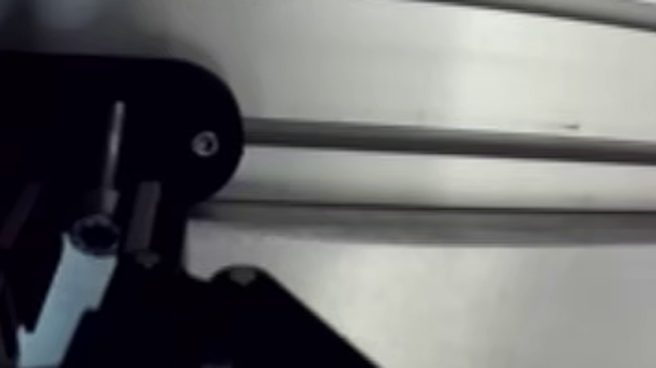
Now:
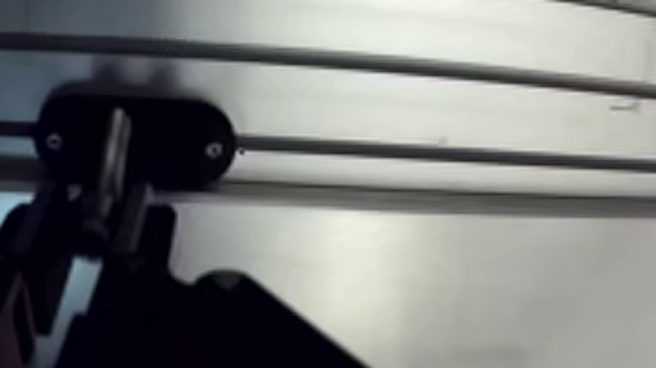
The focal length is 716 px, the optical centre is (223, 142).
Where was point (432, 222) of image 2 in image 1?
[549, 259]
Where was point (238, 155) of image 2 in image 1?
[247, 153]
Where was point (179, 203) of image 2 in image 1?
hidden
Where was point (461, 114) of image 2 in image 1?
[596, 82]
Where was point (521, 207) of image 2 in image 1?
out of view
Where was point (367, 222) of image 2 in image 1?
[452, 262]
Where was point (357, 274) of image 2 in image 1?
[433, 345]
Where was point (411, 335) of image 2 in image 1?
out of view
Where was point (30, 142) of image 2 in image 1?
out of view
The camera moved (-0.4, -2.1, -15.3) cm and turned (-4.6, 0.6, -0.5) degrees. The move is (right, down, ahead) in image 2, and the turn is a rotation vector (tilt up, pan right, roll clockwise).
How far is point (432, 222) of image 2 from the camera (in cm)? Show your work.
Match in image 1: (549, 259)
Lens distortion: too large to triangulate
Depth ≈ 39.1 cm
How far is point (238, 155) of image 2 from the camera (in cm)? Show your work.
Match in image 1: (247, 153)
Lens distortion: small
Without the rotation = (247, 153) rotated by (4.6, -0.6, 0.5) degrees = (240, 96)
Shift in y = 96 - 155 = -59 px
Pixels from centre = 96 - 142 = -46 px
Depth = (focal length × move down - pixels from centre × move ahead) / shift = (716 × (-2.1) - (-46) × (-15.3)) / (-59) = (-1503.6 - 703.8) / (-59) = -2207.4 / (-59) = 37.4 cm
